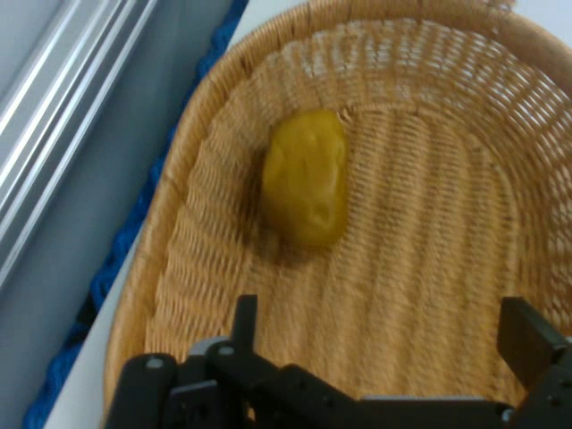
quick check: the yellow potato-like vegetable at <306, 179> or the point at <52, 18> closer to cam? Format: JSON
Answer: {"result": "yellow potato-like vegetable at <306, 179>"}
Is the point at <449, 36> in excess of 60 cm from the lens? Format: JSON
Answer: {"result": false}
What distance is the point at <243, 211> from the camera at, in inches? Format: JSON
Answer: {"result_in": 15}
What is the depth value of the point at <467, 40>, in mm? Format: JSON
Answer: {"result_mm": 367}
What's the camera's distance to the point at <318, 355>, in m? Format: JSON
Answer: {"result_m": 0.34}
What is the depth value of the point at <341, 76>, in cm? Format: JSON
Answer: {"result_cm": 40}
